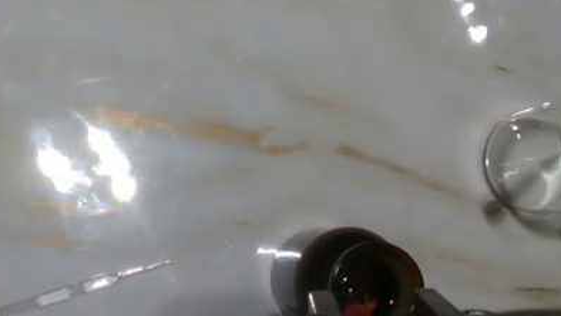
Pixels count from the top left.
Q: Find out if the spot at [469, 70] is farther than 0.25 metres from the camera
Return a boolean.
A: true
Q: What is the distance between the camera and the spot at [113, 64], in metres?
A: Roughly 0.370 metres.
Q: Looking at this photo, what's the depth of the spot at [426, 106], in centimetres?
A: That's 40.5 centimetres.
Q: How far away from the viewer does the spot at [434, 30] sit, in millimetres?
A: 413 millimetres or so.
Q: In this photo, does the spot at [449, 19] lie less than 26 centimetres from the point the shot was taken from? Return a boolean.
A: false
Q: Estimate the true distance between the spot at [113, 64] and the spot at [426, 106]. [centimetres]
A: It comes to 19.2 centimetres.
